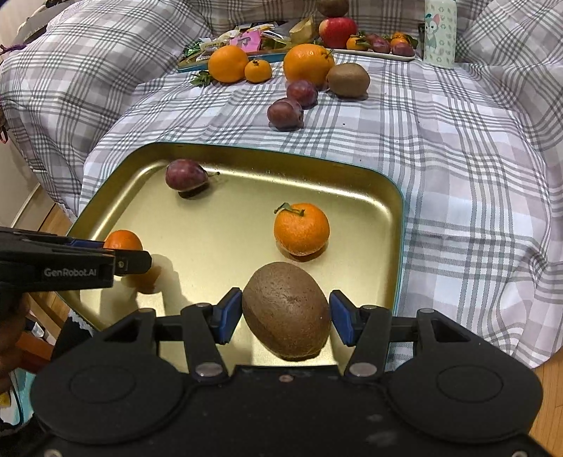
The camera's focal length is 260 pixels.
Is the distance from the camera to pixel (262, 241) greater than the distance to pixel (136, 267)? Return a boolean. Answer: true
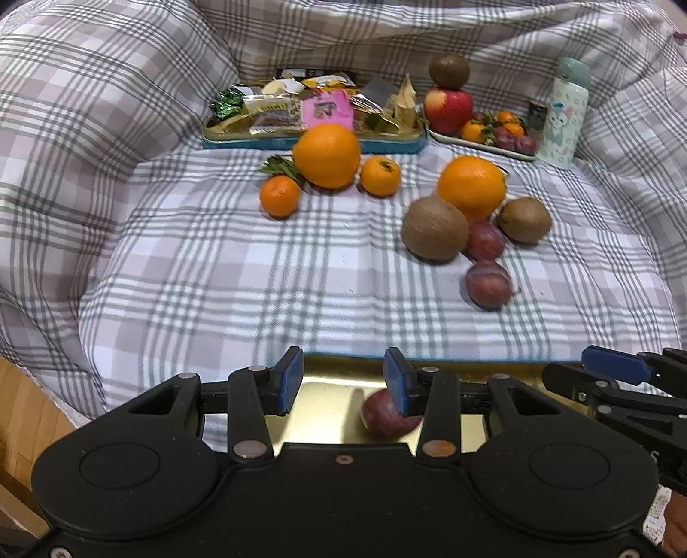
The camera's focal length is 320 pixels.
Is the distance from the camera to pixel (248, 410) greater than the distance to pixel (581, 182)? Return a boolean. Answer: false
